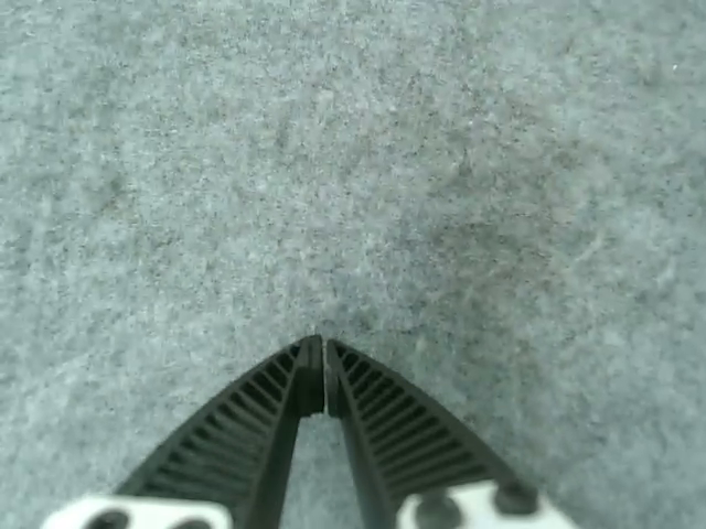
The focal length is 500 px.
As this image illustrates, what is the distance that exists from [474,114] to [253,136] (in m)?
0.08

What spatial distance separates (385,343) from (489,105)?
0.10 meters

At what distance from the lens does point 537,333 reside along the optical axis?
0.16m

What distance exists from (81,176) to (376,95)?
10.6 cm

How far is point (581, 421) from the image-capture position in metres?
0.15

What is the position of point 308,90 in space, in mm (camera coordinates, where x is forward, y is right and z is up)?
(181, -15, 63)

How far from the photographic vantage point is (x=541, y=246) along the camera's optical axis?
0.17m

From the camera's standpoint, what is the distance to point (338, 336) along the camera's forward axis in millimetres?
156

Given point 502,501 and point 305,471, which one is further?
point 305,471

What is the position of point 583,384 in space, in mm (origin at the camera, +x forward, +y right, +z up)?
(155, 72, -37)

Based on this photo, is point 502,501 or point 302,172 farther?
point 302,172

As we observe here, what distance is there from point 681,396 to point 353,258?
0.11 meters

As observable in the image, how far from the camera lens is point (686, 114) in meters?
0.18

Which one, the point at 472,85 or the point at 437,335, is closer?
the point at 437,335

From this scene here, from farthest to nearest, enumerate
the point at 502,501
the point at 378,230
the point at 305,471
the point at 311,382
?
1. the point at 378,230
2. the point at 305,471
3. the point at 311,382
4. the point at 502,501

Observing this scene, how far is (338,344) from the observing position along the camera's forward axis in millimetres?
130

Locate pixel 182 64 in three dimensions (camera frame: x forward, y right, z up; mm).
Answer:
(181, -61, 73)

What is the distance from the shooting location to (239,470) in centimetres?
8.5

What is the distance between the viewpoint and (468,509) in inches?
2.85

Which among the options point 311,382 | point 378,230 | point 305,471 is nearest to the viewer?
point 311,382

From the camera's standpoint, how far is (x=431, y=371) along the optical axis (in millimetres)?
154

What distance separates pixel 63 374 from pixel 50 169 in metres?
0.07
